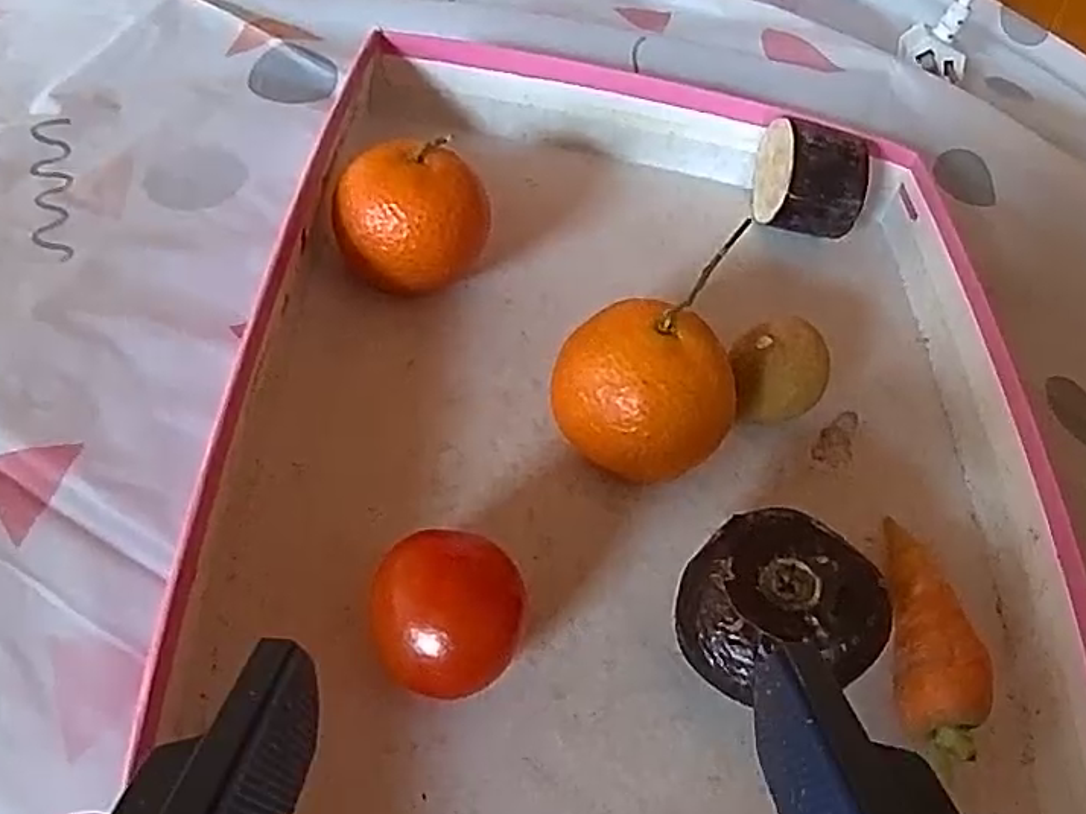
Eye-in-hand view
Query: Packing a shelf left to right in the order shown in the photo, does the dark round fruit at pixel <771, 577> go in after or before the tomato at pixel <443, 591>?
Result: After
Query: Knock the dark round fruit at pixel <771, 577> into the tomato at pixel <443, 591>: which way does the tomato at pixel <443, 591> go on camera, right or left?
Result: Left
